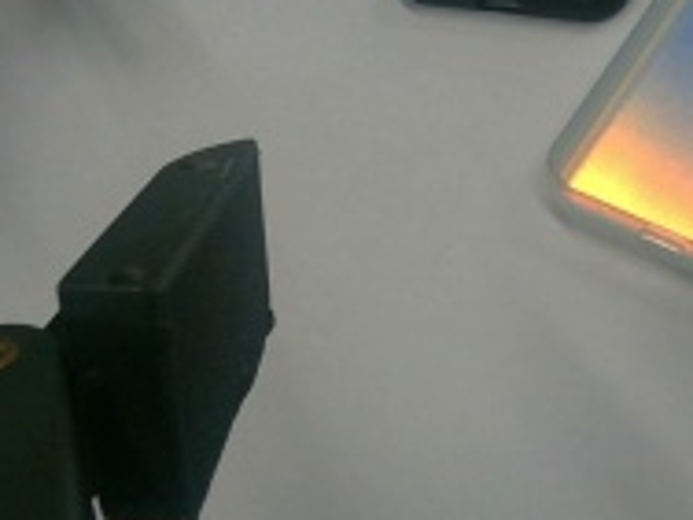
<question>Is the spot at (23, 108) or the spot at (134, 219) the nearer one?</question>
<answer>When the spot at (23, 108) and the spot at (134, 219) are compared by distance to the camera, the closer is the spot at (134, 219).</answer>
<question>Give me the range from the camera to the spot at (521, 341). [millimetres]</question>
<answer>Looking through the camera, the spot at (521, 341) is about 188mm away.</answer>
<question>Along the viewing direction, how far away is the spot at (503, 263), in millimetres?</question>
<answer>The camera sees the spot at (503, 263) at a depth of 199mm.</answer>
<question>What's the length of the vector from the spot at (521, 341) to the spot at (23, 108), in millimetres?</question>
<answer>Measured in 3D, the distance from the spot at (521, 341) to the spot at (23, 108) is 217mm.</answer>
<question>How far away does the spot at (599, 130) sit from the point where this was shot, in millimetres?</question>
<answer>The spot at (599, 130) sits 205mm from the camera.</answer>
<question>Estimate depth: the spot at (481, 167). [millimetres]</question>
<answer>The estimated depth of the spot at (481, 167) from the camera is 215mm.</answer>
